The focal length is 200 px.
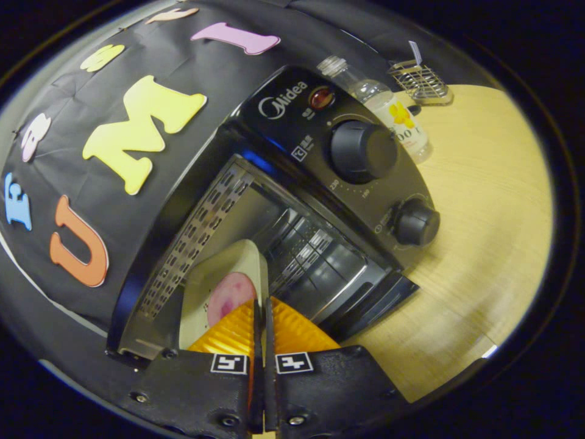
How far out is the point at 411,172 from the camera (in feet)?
0.383

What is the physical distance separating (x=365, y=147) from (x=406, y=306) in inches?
6.10

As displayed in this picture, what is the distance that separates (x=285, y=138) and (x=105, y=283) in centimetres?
77.9

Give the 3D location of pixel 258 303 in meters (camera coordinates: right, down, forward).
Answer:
(-0.022, 0.065, 0.122)

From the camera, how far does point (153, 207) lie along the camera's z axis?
433 millimetres

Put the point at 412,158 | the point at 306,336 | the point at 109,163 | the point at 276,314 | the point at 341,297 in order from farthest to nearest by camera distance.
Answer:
the point at 109,163
the point at 412,158
the point at 341,297
the point at 276,314
the point at 306,336

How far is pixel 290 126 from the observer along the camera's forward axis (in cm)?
8.2

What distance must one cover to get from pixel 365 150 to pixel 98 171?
65.8 cm

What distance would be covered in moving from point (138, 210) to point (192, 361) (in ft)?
1.772

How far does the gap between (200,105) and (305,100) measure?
497mm

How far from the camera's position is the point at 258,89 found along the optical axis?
2.84 inches

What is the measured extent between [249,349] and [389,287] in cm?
12.7

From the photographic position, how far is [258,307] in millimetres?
116

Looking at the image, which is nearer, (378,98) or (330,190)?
(330,190)

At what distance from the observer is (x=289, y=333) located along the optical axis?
0.287ft

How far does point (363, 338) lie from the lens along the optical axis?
14.6 cm

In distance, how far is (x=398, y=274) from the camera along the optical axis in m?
0.146

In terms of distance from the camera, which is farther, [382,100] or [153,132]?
[153,132]

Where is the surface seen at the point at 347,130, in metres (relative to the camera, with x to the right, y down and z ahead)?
(0.028, -0.048, 0.084)

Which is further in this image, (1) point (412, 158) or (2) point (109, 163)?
(2) point (109, 163)

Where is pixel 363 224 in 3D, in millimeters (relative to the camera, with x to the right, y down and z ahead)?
(43, 3, 114)

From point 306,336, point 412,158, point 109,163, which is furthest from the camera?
point 109,163

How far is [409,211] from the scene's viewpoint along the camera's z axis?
4.60 inches
